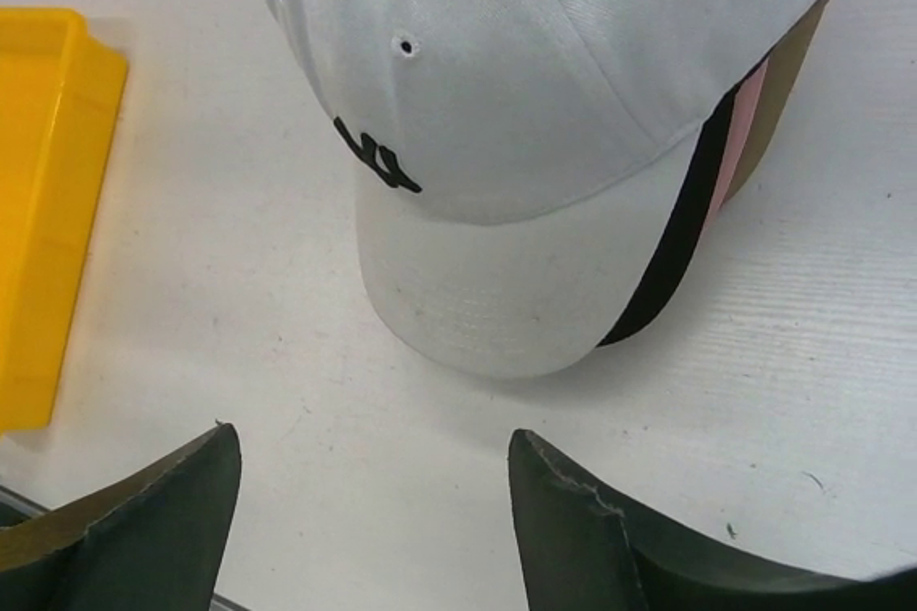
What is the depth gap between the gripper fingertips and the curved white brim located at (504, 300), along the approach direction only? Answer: approximately 4.3 in
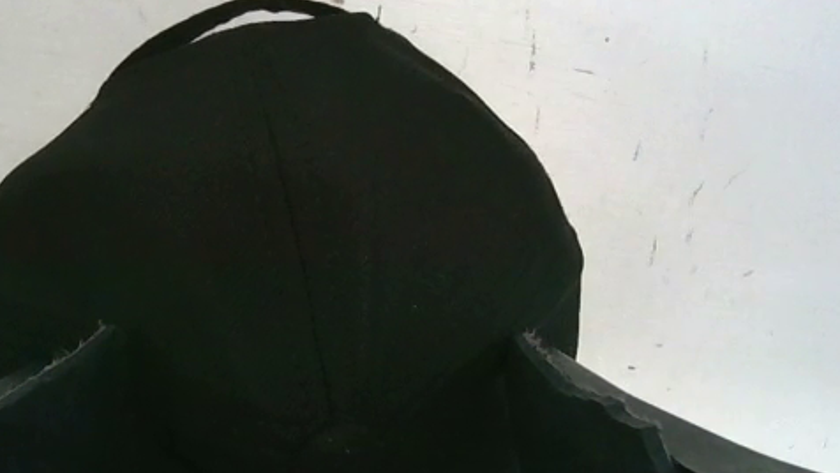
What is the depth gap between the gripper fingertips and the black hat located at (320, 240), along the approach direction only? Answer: approximately 0.7 in
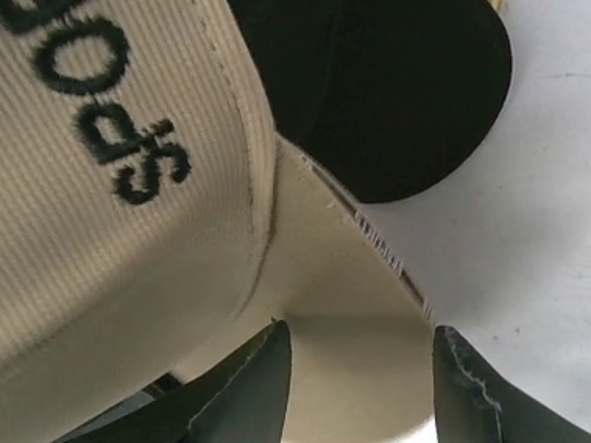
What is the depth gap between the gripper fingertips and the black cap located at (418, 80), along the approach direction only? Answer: approximately 4.0 in
